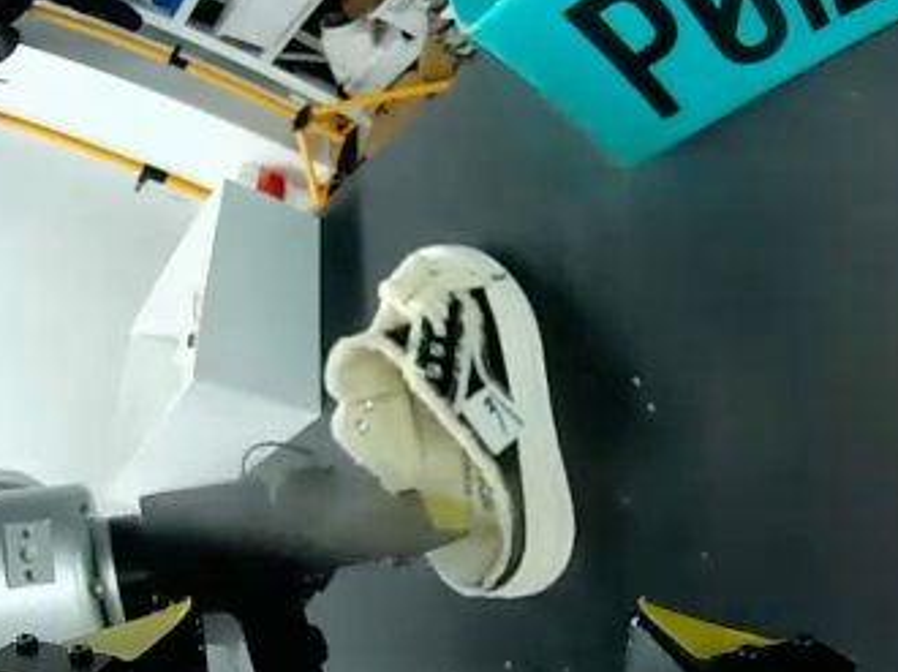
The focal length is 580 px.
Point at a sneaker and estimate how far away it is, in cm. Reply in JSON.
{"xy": [436, 387], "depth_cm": 30.7}
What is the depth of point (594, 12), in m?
0.231
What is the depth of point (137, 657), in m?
0.085
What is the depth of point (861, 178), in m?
0.215
